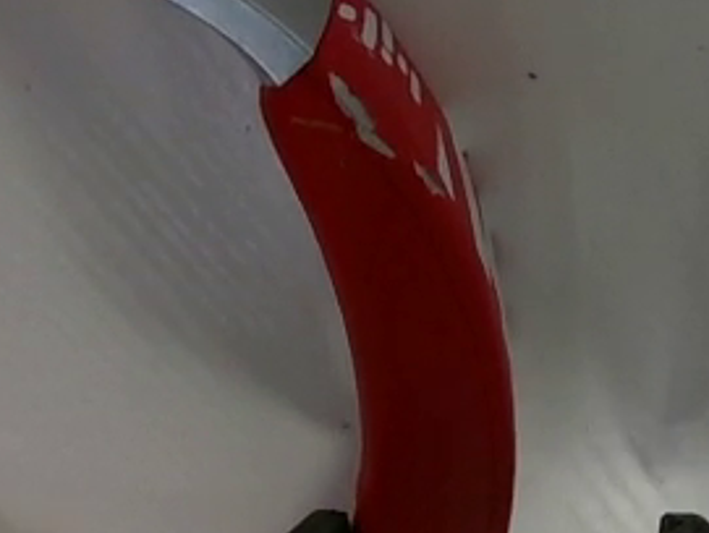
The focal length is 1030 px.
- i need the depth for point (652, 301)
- 5.3in.
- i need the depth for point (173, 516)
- 7.3in.
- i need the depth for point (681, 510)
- 6.1in.
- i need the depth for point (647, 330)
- 5.4in.
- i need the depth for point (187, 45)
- 5.2in.
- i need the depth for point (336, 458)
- 6.6in.
